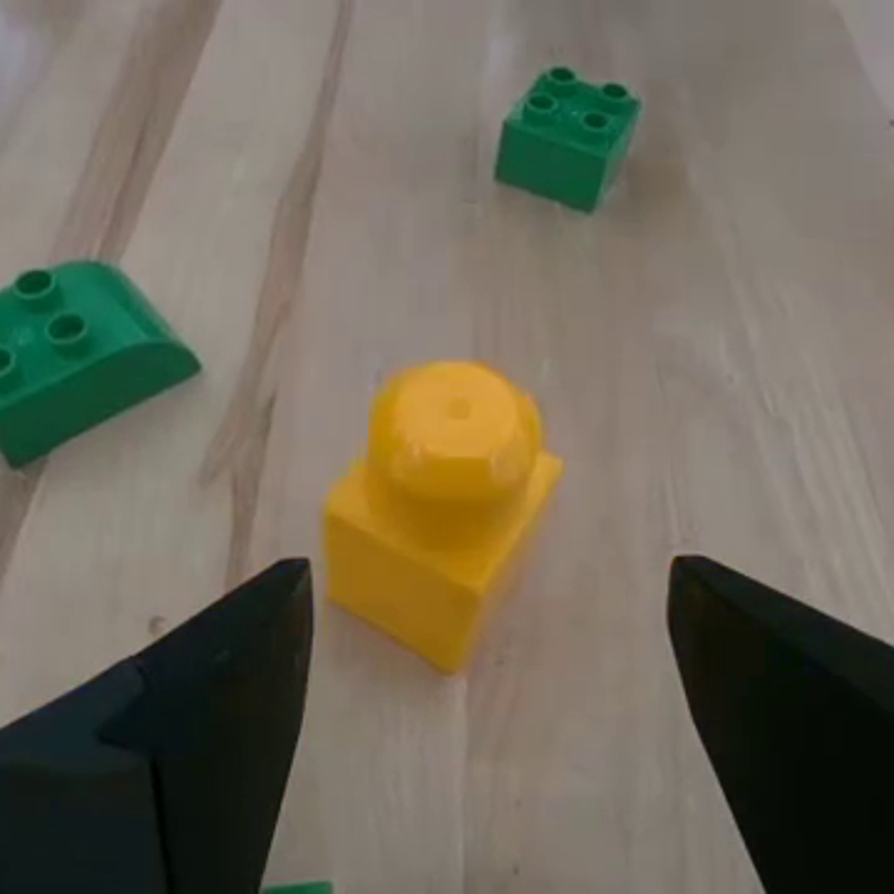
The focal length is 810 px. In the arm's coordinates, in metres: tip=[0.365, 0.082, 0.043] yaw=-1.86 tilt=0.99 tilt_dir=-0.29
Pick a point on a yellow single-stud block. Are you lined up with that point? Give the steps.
Yellow single-stud block: at (440, 507)
Spot straight below the gripper: (474, 661)
Gap right in the image ≈ -0.008 m
Gap up in the image ≈ 0.008 m
Image right, in the arm's axes = (cos(yaw), sin(yaw)) = (cos(-1.86), sin(-1.86)) = (-0.285, -0.958)
Image up, in the arm's axes = (-sin(yaw), cos(yaw)) = (0.958, -0.285)
Move = gap right * image right + gap up * image up = -0.008 * (-0.285, -0.958) + 0.008 * (0.958, -0.285) = (0.010, 0.005) m
Target = tip + move = (0.365, 0.082) + (0.010, 0.005) = (0.375, 0.087) m
Distance to move = sqrt(0.010^2 + 0.005^2) = 0.011 m
Lined up (within 0.02 m)? 0.011 < 0.02, so yes
